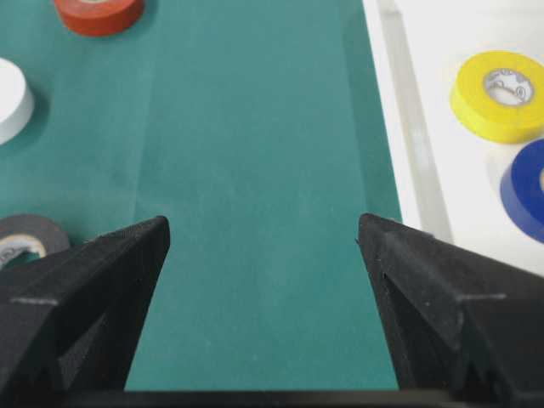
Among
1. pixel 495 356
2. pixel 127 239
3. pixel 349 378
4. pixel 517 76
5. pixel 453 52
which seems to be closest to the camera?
pixel 495 356

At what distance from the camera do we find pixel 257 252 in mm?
354

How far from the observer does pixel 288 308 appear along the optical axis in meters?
0.335

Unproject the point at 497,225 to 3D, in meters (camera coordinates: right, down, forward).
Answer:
(0.150, 0.009, 0.364)

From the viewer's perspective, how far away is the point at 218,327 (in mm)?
329

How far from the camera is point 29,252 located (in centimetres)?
34.5

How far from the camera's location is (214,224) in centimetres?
36.3

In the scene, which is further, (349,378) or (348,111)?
(348,111)

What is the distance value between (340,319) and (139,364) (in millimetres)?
120

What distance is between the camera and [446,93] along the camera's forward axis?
16.56 inches

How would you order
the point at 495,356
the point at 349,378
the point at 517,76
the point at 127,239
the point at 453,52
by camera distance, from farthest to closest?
the point at 453,52 → the point at 517,76 → the point at 349,378 → the point at 127,239 → the point at 495,356

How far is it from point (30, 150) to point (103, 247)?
1.012 ft

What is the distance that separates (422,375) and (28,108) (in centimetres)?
37.1

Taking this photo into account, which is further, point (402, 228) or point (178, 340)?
point (178, 340)

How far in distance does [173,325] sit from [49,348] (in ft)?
0.803

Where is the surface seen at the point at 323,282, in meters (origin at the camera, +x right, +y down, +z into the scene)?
(0.034, 0.044, 0.344)

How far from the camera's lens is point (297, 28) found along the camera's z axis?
0.453 meters

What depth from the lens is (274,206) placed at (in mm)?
371

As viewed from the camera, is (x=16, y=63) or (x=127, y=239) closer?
(x=127, y=239)

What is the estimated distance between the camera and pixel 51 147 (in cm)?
39.4

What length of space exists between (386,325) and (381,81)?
0.905 ft

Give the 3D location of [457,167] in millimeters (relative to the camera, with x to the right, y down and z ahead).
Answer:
(132, -31, 386)

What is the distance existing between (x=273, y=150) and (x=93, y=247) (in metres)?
0.281
